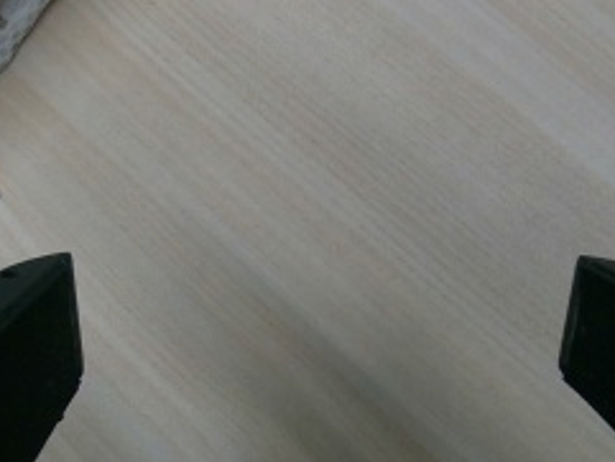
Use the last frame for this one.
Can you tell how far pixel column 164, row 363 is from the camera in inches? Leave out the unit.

5.6

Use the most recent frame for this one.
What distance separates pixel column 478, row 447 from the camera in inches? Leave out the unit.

5.4

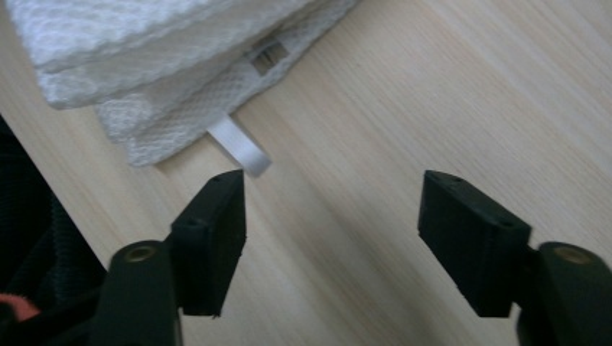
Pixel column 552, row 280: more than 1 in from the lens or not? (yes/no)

yes

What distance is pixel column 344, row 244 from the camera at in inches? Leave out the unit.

5.3

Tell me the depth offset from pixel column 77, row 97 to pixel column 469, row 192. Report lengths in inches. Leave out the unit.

-0.9

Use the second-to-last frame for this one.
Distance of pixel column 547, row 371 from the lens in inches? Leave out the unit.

5.5

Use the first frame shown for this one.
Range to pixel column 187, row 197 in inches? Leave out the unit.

5.9

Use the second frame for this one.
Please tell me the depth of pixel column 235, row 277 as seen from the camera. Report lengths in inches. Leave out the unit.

5.5

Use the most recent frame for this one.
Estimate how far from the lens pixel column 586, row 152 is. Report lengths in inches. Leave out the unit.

5.0

